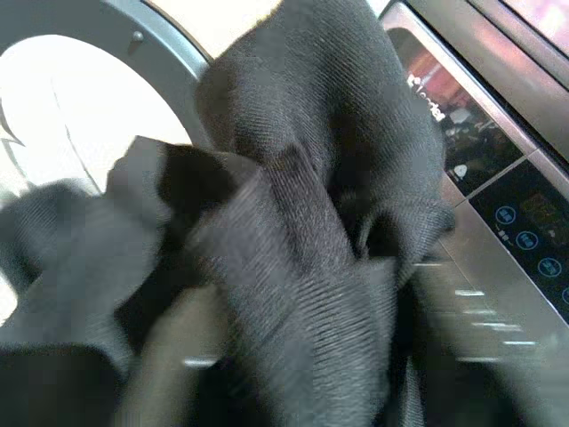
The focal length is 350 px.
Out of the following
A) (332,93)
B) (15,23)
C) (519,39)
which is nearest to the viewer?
(332,93)

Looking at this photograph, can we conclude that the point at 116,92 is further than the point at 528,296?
Yes

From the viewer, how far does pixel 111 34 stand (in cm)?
32.9

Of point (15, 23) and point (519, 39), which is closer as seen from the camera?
point (519, 39)

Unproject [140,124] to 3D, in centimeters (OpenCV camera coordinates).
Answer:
(-15.3, -9.9, 37.5)

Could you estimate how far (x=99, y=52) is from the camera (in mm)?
343

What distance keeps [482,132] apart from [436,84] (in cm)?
5.8

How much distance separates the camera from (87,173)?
42.6cm

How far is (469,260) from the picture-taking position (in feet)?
0.956

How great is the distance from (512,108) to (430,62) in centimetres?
7.8

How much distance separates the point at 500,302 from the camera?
27.8cm

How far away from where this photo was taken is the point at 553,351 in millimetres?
256

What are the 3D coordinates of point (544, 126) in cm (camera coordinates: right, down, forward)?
(18.7, -6.4, 24.6)

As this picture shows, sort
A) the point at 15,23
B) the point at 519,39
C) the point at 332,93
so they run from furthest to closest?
the point at 15,23
the point at 519,39
the point at 332,93

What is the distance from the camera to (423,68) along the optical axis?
11.86 inches

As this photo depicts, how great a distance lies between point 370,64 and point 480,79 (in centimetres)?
22.3

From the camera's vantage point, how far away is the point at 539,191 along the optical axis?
0.252 meters

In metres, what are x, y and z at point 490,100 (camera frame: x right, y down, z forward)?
(0.161, -0.090, 0.268)

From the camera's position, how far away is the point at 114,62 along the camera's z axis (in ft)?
1.133

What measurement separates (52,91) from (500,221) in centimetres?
46.5

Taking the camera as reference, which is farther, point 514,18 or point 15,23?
point 15,23

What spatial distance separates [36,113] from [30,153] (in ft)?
0.203

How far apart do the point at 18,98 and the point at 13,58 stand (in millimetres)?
46
